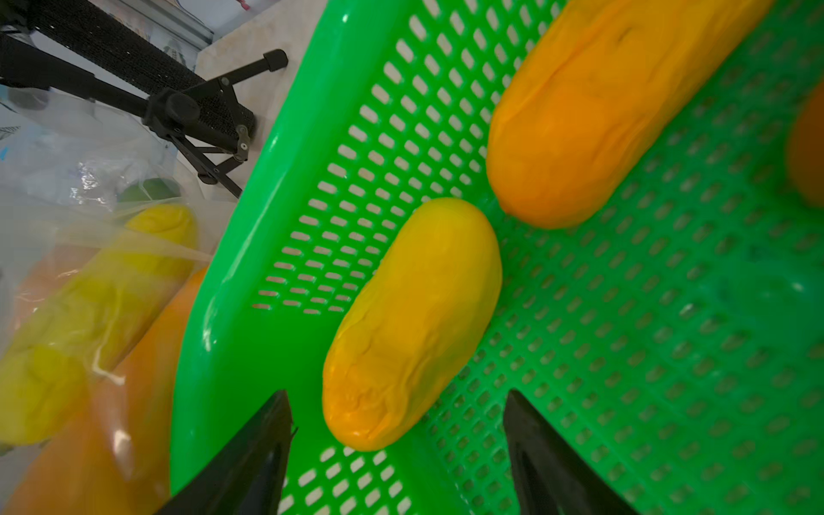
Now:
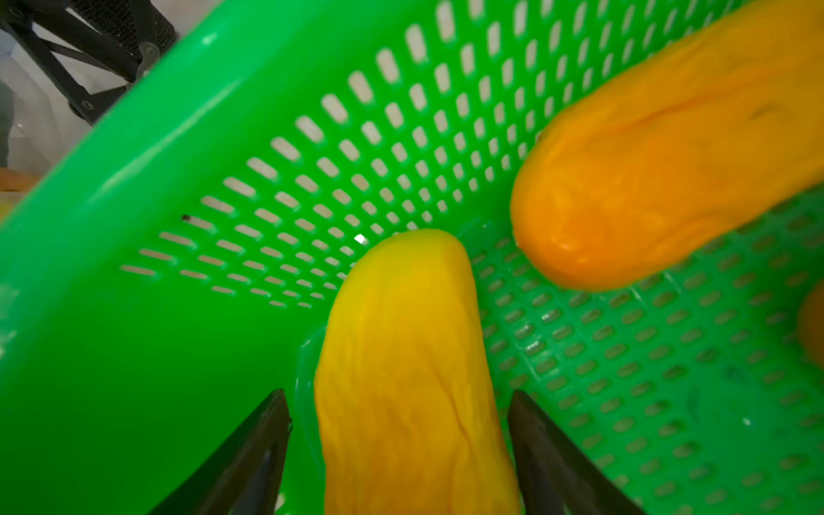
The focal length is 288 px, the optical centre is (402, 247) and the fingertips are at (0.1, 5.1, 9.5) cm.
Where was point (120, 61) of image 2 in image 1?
[228, 142]
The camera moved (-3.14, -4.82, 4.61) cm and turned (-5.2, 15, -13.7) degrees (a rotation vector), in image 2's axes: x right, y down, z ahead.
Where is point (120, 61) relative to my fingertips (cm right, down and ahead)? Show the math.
In image 1: (228, 142)
Lens distortion: small, but non-square pixels can throw off triangulation
Estimated depth ≈ 17.8 cm
Right of the camera ≈ -17.5 cm
Down from the camera ≈ -10.7 cm
From the fingertips = (right, down, depth) - fingertips = (-17.5, -10.7, 17.8) - (0.1, 5.1, 9.5) = (-17.6, -15.8, 8.3) cm
Between the fingers? no
